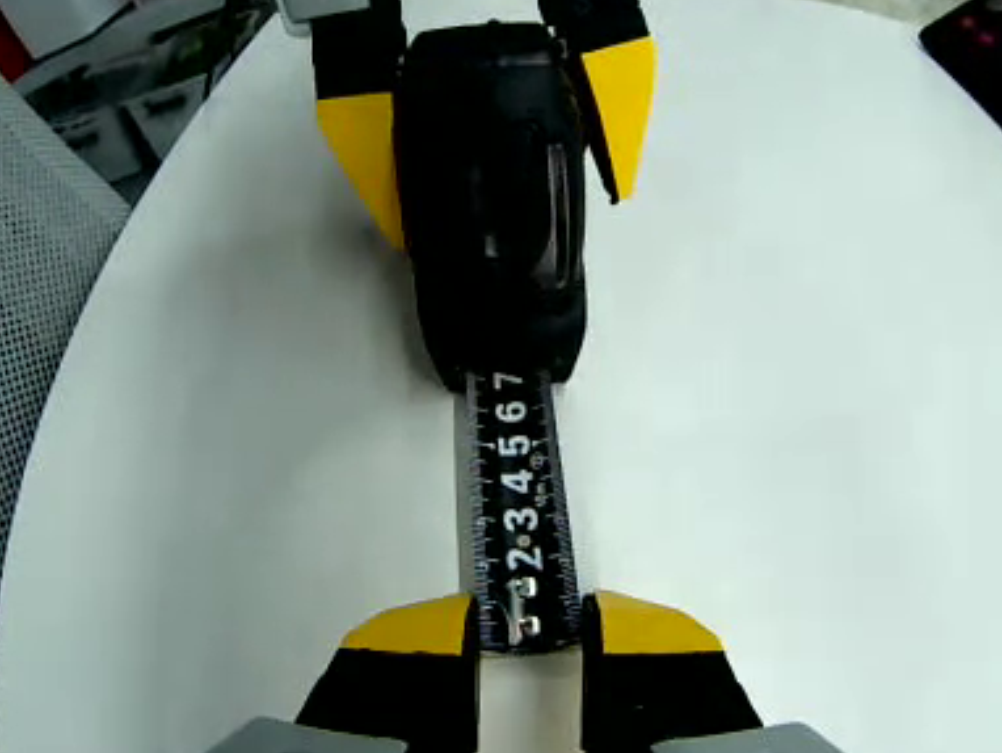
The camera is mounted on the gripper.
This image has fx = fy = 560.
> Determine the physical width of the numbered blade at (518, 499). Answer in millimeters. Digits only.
22
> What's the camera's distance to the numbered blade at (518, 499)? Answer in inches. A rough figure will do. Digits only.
5
